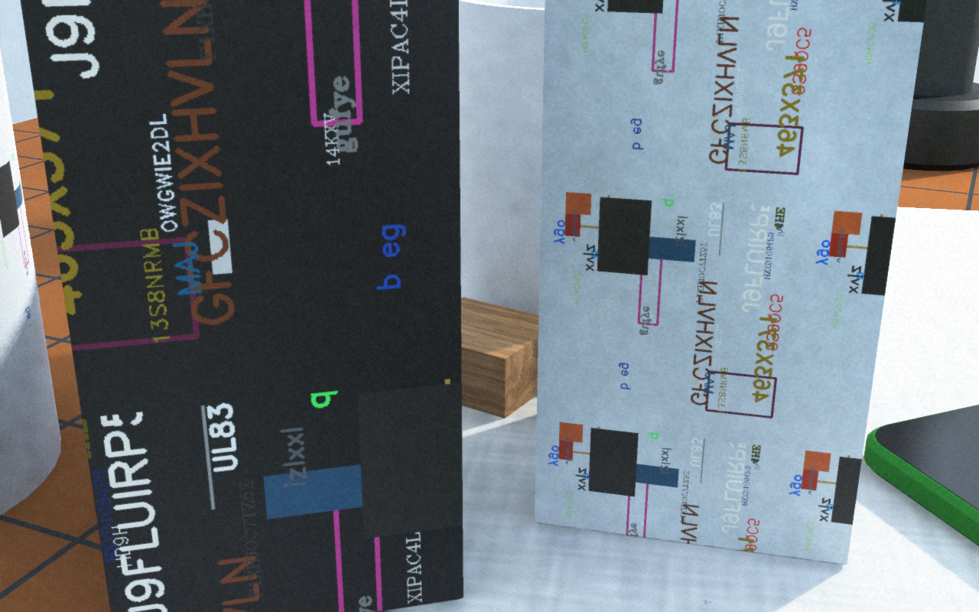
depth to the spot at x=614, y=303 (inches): 9.5
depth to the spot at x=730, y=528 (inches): 10.0
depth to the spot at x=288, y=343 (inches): 8.2
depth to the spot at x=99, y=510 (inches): 8.3
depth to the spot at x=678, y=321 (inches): 9.4
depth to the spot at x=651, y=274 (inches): 9.3
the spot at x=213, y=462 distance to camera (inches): 8.4
